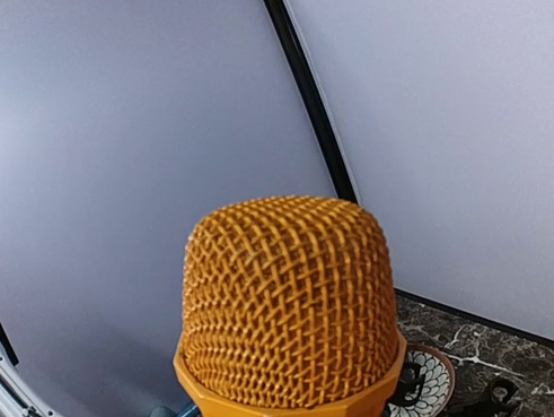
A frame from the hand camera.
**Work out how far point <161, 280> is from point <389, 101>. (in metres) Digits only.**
0.554

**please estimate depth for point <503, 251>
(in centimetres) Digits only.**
58.3

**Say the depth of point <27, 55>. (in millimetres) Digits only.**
570

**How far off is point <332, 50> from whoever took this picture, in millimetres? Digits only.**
736

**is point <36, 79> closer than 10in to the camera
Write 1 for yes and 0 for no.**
0

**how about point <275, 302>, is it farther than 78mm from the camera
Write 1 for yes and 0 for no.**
0

